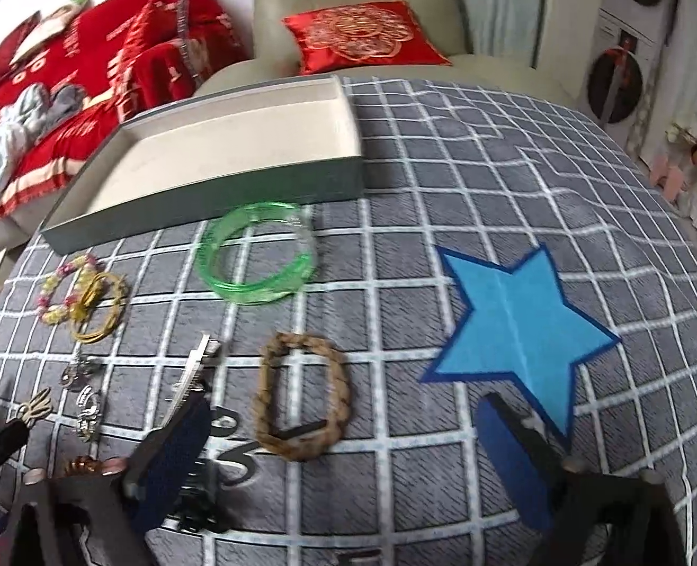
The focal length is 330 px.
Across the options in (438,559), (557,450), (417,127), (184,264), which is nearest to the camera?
(438,559)

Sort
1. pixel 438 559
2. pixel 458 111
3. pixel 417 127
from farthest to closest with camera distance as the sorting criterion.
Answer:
pixel 458 111 → pixel 417 127 → pixel 438 559

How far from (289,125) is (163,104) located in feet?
2.298

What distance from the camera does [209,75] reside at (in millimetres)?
932

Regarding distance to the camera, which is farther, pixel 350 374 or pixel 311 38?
pixel 311 38

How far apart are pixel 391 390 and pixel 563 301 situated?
124 millimetres

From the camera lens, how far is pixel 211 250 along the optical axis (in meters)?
0.197

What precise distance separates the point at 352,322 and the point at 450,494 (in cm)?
9.8

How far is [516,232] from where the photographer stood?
0.208 metres

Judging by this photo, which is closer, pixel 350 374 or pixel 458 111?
pixel 350 374

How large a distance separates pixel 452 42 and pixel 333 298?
1.264 meters

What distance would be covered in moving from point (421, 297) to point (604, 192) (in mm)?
252

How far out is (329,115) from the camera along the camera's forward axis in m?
0.321

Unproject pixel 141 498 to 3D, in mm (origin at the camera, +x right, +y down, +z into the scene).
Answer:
(-47, 48, 50)

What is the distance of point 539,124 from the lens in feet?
1.091

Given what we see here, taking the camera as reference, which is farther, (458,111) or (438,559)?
(458,111)

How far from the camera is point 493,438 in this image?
88 millimetres

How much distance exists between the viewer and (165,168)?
0.276 meters

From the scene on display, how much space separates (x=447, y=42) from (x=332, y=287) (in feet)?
4.076

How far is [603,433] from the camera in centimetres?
12.0

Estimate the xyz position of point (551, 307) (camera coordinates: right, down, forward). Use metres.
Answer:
(0.123, 0.013, 0.170)

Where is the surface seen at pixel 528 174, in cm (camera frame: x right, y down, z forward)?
(16.1, -9.9, 25.0)

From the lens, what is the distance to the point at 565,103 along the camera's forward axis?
594 millimetres
